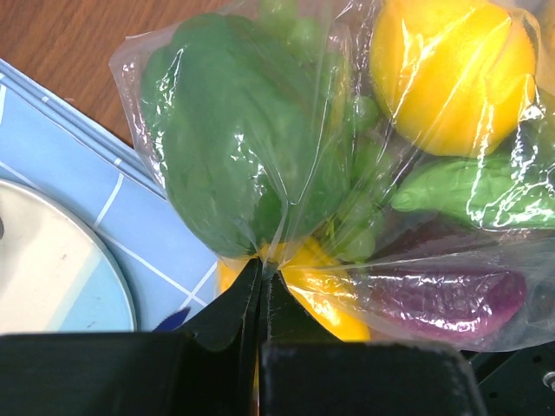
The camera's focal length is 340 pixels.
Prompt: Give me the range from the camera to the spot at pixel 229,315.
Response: 8.5 cm

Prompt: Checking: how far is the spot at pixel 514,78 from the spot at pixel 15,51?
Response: 27.1 cm

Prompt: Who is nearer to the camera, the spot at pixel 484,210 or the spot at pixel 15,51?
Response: the spot at pixel 484,210

